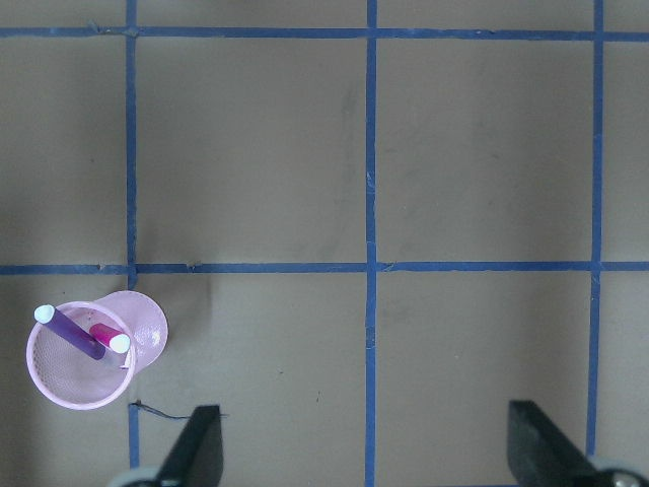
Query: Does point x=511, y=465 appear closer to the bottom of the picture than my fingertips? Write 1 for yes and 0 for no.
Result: 1
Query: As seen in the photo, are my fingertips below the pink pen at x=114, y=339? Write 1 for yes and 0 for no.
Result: 1
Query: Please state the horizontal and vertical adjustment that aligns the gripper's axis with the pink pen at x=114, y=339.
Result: 18.6cm to the left / 4.5cm down
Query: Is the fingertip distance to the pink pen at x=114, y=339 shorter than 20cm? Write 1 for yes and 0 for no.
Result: 0
